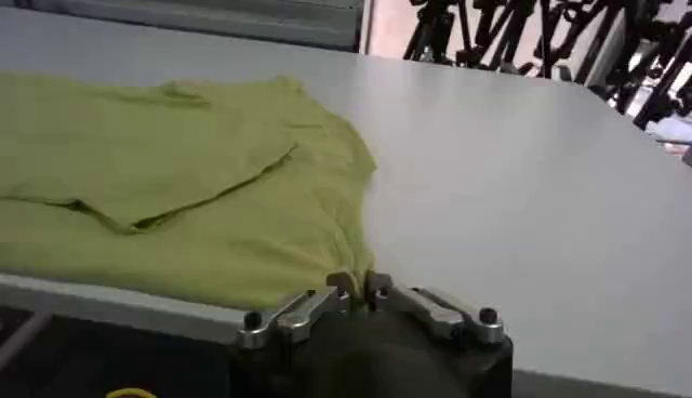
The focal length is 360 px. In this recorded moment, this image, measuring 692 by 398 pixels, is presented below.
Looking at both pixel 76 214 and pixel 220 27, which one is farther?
pixel 220 27

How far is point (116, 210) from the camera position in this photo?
0.259m

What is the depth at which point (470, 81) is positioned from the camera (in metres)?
0.595

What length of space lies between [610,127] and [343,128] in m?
0.388

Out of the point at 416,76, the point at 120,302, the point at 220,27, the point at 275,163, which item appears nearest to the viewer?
the point at 120,302

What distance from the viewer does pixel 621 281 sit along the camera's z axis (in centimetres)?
25.8

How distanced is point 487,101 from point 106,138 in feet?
1.591

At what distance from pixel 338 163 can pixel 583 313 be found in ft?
0.742

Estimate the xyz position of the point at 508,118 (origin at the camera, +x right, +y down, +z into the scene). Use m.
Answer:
(0.216, -0.119, 0.485)

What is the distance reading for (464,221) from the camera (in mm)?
297

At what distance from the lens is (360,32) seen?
0.946m

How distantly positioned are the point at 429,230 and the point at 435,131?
7.35 inches

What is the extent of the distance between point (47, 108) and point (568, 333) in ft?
1.697

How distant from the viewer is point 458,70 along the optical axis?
2.105ft

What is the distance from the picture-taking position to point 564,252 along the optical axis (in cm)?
27.7

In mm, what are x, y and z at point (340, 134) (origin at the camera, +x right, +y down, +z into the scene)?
(-11, -78, 392)

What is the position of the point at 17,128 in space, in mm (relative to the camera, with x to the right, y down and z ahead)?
(-320, -75, 341)

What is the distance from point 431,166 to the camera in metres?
0.363

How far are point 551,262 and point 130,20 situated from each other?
1.342m

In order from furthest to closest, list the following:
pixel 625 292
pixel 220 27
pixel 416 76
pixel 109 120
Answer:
1. pixel 220 27
2. pixel 416 76
3. pixel 109 120
4. pixel 625 292

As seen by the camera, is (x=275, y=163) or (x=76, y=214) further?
(x=275, y=163)

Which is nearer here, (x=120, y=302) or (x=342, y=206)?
(x=120, y=302)

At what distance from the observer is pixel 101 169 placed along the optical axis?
295 millimetres
